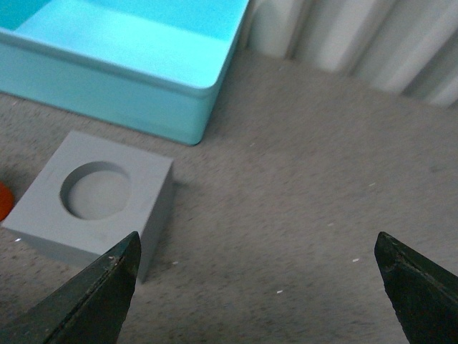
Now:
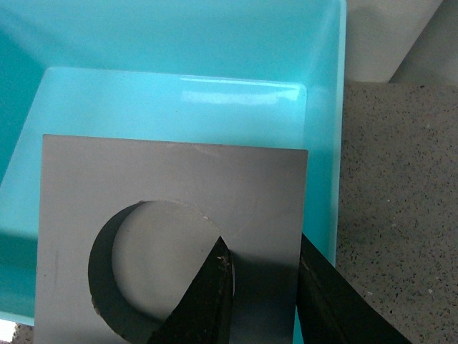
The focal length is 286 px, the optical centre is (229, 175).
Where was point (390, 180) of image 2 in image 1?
[274, 97]
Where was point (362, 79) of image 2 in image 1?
[268, 55]
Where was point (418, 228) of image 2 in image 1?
[285, 120]
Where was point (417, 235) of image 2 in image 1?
[284, 122]
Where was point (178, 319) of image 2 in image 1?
on the gripper
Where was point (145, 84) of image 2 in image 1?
[133, 21]
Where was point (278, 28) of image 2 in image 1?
out of view
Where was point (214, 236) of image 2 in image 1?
moved
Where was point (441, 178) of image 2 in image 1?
[301, 102]
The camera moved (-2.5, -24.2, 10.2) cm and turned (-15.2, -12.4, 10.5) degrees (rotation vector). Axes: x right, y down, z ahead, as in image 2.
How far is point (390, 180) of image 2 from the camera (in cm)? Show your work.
Match in image 1: (274, 97)
Lens distortion: small
Corrected for the turn = (274, 97) rotated by (15.2, 12.4, -10.5) degrees = (325, -16)
Shift in y = -16 - 180 = -196 px
Pixels from centre = -16 - 175 = -191 px
Depth = (focal length * move down - pixels from centre * move ahead) / shift = (286 * (-24.2) - (-191) * 10.2) / (-196) = (-6921.2 - (-1948.2)) / (-196) = -4973 / (-196) = 25.4 cm
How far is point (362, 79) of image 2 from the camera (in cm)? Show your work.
Match in image 1: (268, 55)
Lens distortion: small
Corrected for the turn = (268, 55) rotated by (15.2, 12.4, -10.5) degrees = (311, -71)
Shift in y = -71 - 79 = -150 px
Pixels from centre = -71 - 175 = -246 px
Depth = (focal length * move down - pixels from centre * move ahead) / shift = (286 * (-24.2) - (-246) * 10.2) / (-150) = (-6921.2 - (-2509.2)) / (-150) = -4412 / (-150) = 29.4 cm
